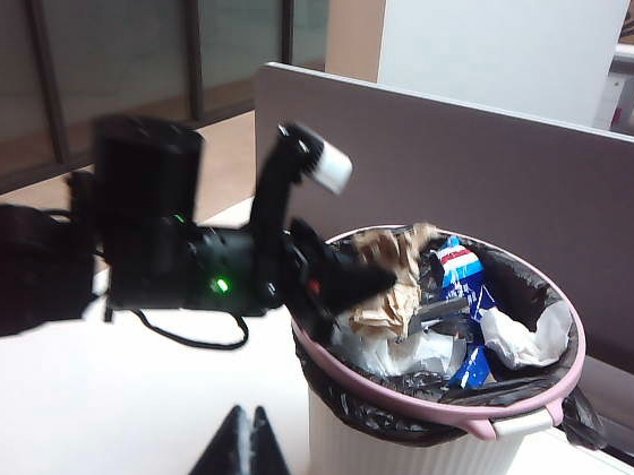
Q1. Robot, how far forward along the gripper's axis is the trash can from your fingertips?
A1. 0.172 m forward.

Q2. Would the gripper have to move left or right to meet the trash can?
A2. Right, judging by the image.

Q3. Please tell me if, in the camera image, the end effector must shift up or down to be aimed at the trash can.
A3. Should be down.

